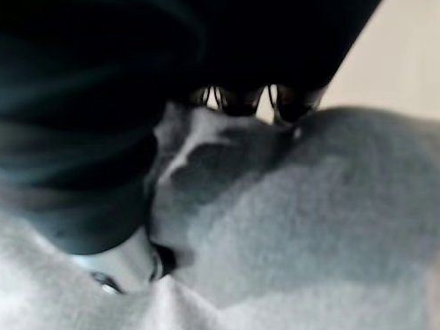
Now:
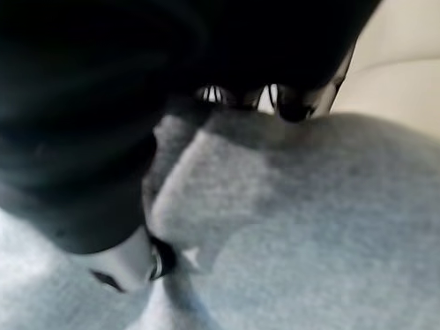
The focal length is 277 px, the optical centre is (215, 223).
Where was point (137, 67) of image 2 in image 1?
on the gripper
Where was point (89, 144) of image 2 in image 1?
on the gripper
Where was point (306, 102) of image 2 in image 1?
on the gripper
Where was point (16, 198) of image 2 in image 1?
on the gripper
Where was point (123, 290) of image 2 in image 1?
on the gripper
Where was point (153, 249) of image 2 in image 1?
on the gripper
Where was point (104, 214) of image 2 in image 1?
on the gripper
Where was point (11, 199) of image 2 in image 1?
on the gripper
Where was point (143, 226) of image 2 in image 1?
on the gripper
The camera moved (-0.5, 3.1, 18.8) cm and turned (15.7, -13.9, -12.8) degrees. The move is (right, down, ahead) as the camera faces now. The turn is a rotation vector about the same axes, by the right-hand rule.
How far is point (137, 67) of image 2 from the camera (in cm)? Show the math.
Match in image 1: it moves with the camera, so can't triangulate
Depth: about 4.9 cm
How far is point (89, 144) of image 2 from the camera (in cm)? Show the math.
Match in image 1: it moves with the camera, so can't triangulate
Depth: about 5.2 cm
